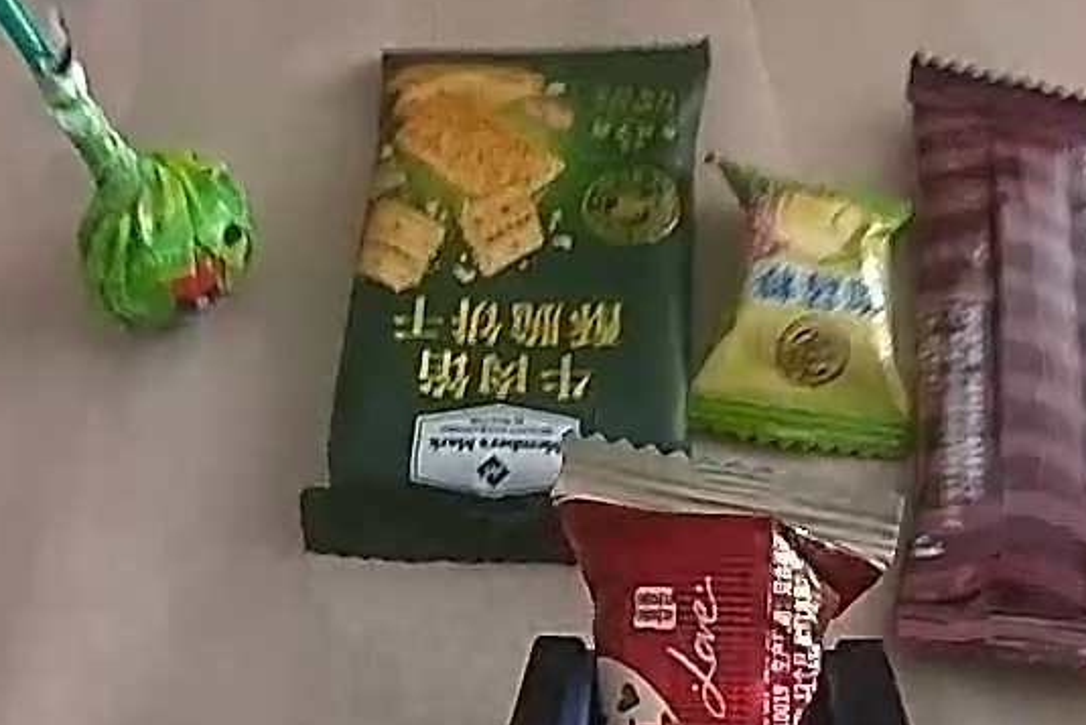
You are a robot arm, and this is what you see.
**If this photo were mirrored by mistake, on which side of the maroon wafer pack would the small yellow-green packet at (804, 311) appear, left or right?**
Right.

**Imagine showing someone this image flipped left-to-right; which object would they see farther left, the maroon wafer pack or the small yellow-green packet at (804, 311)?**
The maroon wafer pack.

